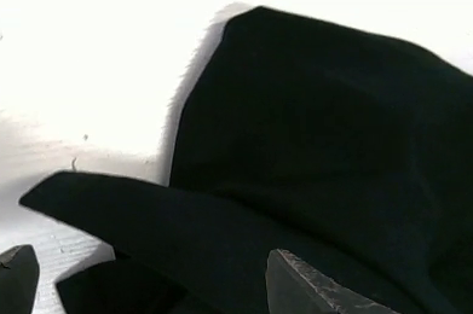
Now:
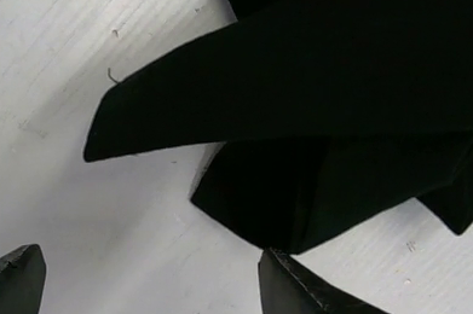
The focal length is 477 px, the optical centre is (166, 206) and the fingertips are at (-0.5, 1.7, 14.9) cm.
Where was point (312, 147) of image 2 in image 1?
[170, 296]
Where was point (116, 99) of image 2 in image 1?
[69, 179]
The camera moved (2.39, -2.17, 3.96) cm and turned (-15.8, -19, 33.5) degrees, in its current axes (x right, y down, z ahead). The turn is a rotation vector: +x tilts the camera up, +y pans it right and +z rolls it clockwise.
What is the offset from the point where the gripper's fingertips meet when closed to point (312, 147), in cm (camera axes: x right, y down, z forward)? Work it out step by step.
In image 1: (170, 296)
Lens distortion: small
Without the rotation = (170, 296) rotated by (15.8, 19, -33.5) degrees = (340, 105)
Disparity in y = 105 - 147 = -42 px
Pixels from centre = 105 - 206 = -101 px
Depth = (focal length * move down - pixels from centre * move ahead) / disparity = (477 * (-2.17) - (-101) * 3.96) / (-42) = (-1035.09 - (-399.96)) / (-42) = -635.13 / (-42) = 15.1 cm
Right of the camera = (x - centre x) * depth / focal length = (312 - 166) * 15.1 / 477 = 4.6 cm
Down from the camera = (y - centre y) * depth / focal length = (147 - 206) * 15.1 / 477 = -1.9 cm
Offset = (right, down, depth) - fingertips = (4.6, -1.9, 15.1) - (-0.5, 1.7, 14.9) = (5.1, -3.6, 0.2) cm
Between the fingers? no
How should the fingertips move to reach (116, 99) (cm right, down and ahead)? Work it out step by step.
In image 1: (69, 179)
Lens distortion: small
Without the rotation = (69, 179) rotated by (15.8, 19, -33.5) degrees = (183, 65)
Disparity in x = 183 - 116 = 67 px
Pixels from centre = 183 - 166 = 17 px
Depth = (focal length * move right - pixels from centre * move ahead) / disparity = (477 * 2.39 - 17 * 3.96) / 67 = (1140.03 - 67.32) / 67 = 1072.71 / 67 = 16.0 cm
Right of the camera = (x - centre x) * depth / focal length = (116 - 166) * 16.0 / 477 = -1.7 cm
Down from the camera = (y - centre y) * depth / focal length = (99 - 206) * 16.0 / 477 = -3.6 cm
Offset = (right, down, depth) - fingertips = (-1.7, -3.6, 16.0) - (-0.5, 1.7, 14.9) = (-1.2, -5.3, 1.1) cm
Between the fingers? no
